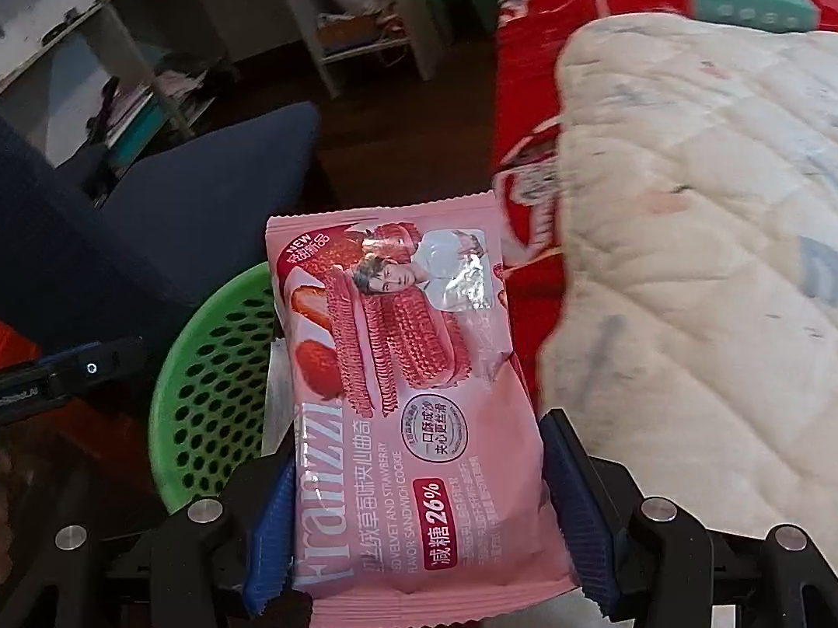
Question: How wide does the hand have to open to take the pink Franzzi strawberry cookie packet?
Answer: About 5.4 cm.

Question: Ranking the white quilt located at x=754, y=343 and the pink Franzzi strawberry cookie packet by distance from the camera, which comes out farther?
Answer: The white quilt.

